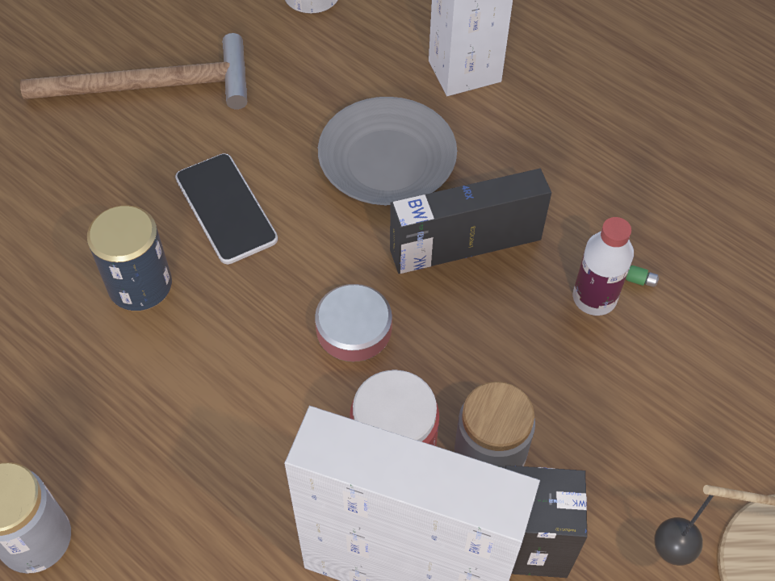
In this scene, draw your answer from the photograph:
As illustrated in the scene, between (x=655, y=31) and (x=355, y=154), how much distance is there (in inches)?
18.19

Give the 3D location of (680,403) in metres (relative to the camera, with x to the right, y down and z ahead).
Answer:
(0.318, 0.123, 1.166)

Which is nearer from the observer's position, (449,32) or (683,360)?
(683,360)

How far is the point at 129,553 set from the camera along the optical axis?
1.074 meters

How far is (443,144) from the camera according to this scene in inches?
52.53

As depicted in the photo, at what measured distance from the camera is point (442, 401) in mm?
1166

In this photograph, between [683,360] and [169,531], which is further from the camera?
[683,360]

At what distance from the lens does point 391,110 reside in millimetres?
1364

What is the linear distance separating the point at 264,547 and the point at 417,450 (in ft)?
1.001

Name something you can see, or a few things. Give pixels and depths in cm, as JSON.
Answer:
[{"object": "jar", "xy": [496, 425], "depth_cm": 104.6}, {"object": "box", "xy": [468, 220], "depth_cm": 119.9}]

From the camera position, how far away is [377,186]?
4.317 ft

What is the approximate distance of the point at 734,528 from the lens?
1077 millimetres

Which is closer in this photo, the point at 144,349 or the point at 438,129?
the point at 144,349

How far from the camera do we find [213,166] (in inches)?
52.16

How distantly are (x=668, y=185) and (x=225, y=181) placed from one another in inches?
21.49

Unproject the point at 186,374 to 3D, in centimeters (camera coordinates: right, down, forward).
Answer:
(-22.2, 9.2, 118.1)

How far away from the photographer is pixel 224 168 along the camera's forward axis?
132.4 cm

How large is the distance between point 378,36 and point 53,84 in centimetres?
43.1
